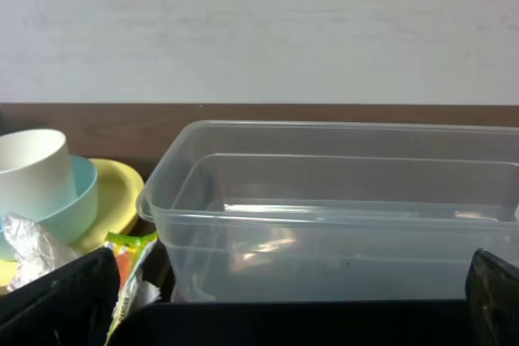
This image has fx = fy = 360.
Centering the tool tip on the plain round white cup seen at x=31, y=174 calls for a sideways translation of 21.3 centimeters to the left.
Measured along the approach axis, the fingertips are short of the white tissue seen at x=43, y=254 by 12.3 centimeters.
The lateral shift required before the jaws line up with the white tissue seen at x=43, y=254 is 17.4 centimeters to the left.
